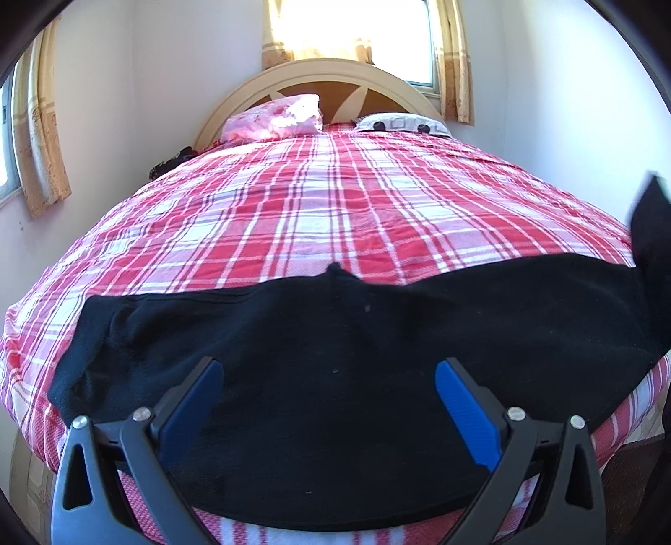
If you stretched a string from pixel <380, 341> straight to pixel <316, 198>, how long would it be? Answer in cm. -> 28.9 cm
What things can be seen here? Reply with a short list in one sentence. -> There is a bed with a checked cover, two pillows, a headboard, black clothing, curtains, windows and gripper fingers.
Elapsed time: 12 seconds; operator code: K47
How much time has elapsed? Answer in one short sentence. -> 12 seconds have elapsed.
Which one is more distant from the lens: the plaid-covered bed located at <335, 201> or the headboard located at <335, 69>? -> The headboard
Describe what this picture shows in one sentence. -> A gripper with two blue-padded fingers is held over a black garment spread on a bed in a bright bedroom.
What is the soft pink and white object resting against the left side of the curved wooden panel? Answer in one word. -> Pillow
